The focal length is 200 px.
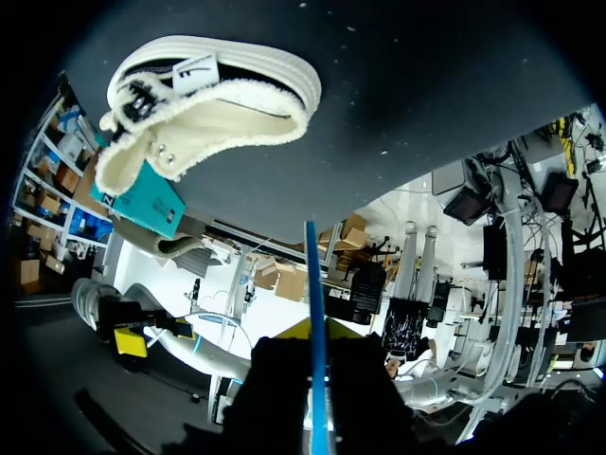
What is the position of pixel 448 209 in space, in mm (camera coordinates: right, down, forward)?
(700, -170, 874)

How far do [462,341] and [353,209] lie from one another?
511.5cm

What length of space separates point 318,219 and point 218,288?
3220 millimetres

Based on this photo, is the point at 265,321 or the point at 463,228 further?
the point at 265,321

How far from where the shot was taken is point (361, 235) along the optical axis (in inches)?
78.52

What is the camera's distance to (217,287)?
10.012ft

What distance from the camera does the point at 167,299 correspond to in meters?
2.78

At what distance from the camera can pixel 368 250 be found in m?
2.77

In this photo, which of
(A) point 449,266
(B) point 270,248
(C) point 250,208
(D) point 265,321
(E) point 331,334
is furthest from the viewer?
(D) point 265,321

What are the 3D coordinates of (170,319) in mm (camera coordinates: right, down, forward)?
(-208, 111, 213)

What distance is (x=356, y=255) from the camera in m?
2.78

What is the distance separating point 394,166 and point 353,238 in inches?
69.92

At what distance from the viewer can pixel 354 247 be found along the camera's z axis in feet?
6.85

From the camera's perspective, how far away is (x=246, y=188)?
37.9 centimetres

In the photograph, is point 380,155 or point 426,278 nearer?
point 380,155

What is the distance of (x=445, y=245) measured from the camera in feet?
6.79

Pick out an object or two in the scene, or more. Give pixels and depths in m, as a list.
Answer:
- shoe (207, 105): 0.151 m

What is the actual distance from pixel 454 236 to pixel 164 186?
2.36 metres
